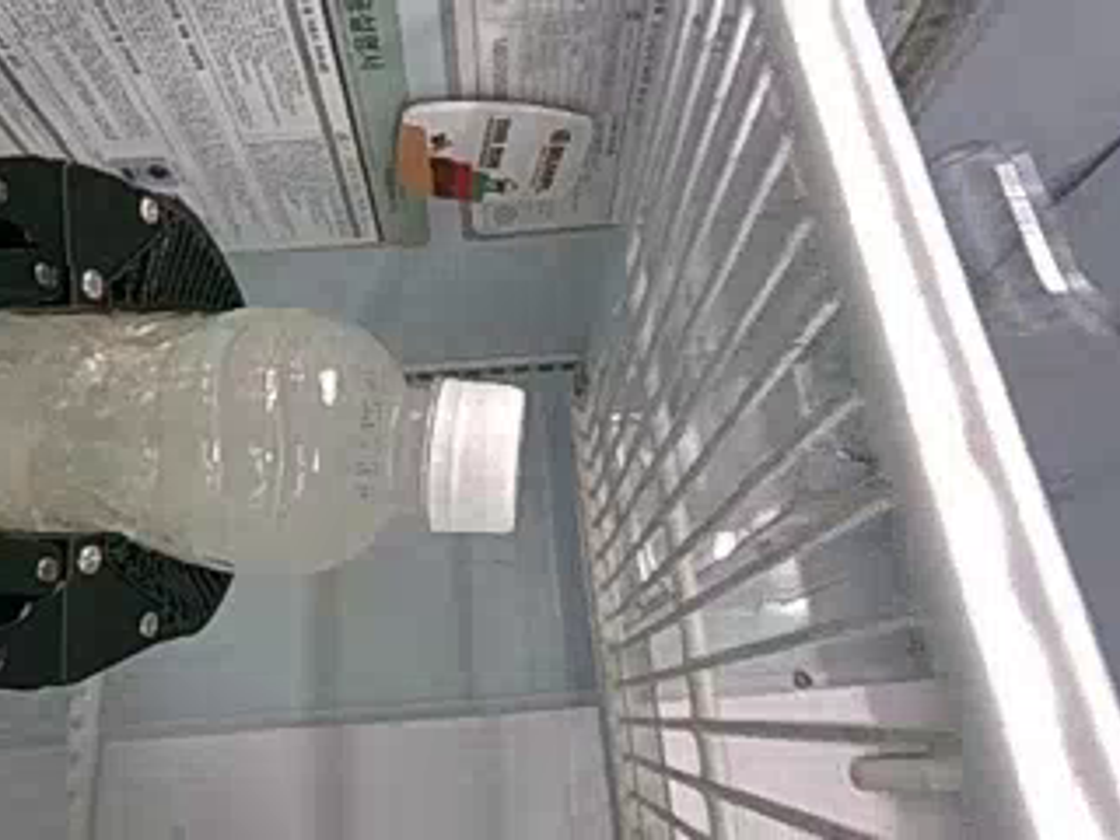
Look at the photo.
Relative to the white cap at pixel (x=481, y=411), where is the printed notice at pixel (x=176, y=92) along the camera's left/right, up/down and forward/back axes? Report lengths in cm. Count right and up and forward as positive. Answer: -9.9, +10.3, +9.8
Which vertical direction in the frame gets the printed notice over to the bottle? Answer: down
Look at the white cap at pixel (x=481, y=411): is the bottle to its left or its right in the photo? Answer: left
